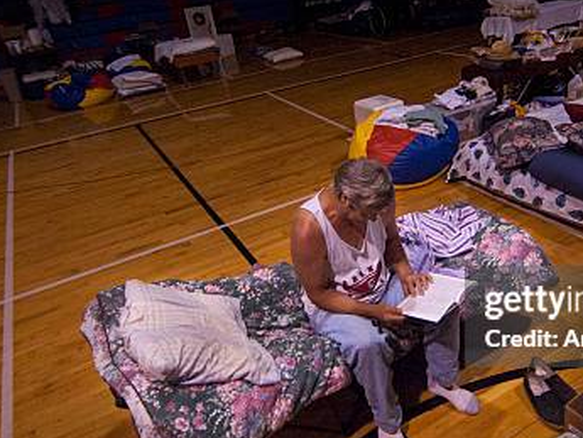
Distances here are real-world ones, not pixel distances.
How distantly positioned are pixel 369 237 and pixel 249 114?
5.28 m

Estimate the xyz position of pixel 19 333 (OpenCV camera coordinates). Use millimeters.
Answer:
(-1660, 708, 3846)

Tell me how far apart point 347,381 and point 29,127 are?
7310 millimetres

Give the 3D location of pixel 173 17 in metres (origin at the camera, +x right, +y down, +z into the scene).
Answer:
(-2.26, -3.92, 11.48)

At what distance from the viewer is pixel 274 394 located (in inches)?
92.5

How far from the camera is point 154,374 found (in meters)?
2.27

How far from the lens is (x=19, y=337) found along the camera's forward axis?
3.81m

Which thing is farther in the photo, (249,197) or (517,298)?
(249,197)

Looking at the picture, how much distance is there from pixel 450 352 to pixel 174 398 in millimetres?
1197

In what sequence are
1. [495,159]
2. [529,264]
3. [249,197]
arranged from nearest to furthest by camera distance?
[529,264] → [495,159] → [249,197]

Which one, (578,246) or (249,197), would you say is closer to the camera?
(578,246)

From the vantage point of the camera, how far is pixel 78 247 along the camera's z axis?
15.7 feet

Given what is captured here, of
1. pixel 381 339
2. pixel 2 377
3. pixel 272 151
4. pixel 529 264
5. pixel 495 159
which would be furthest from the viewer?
pixel 272 151

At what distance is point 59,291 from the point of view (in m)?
4.22

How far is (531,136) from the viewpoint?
13.0 ft

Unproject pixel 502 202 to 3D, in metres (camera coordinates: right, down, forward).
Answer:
(1.63, -0.13, 4.24)

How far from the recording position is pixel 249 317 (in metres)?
2.83

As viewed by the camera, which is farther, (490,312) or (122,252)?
(122,252)

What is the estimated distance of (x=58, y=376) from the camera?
3.39 metres

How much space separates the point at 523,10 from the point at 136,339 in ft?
24.3

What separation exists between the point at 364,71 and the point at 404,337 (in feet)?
22.2

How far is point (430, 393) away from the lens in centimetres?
274

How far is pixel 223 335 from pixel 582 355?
1788mm
